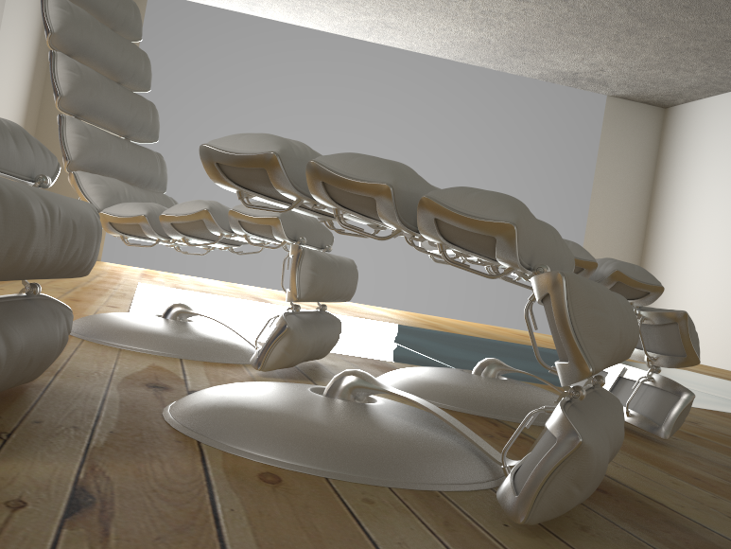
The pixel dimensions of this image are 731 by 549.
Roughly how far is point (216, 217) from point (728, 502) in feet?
3.83

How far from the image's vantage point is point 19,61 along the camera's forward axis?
586cm

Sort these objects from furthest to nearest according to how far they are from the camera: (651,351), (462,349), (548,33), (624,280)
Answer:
1. (548,33)
2. (462,349)
3. (651,351)
4. (624,280)

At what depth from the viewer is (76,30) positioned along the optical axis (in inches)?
79.8

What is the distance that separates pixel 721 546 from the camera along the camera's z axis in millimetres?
1083

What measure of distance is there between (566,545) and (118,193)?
56.2 inches

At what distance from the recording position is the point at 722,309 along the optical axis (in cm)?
735

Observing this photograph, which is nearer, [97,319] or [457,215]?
[457,215]

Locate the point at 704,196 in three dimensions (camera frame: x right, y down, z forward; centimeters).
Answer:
(309, -72, 781)

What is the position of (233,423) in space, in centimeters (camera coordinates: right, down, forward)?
(-18, 20, 115)

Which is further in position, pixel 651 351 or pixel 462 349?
pixel 462 349

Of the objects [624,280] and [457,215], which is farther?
[624,280]

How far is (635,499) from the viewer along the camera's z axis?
1.27m

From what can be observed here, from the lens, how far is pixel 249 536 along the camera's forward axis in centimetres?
79

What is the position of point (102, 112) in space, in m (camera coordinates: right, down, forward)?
(-0.68, -0.42, 2.13)

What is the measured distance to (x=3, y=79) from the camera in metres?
5.43

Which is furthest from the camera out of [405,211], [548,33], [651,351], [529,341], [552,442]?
[548,33]

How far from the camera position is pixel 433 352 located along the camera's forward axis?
344 cm

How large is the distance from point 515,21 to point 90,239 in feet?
19.7

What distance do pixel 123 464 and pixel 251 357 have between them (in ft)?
3.66

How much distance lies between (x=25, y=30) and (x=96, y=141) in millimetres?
4486

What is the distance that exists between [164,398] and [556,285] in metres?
0.73

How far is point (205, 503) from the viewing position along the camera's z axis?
0.86m
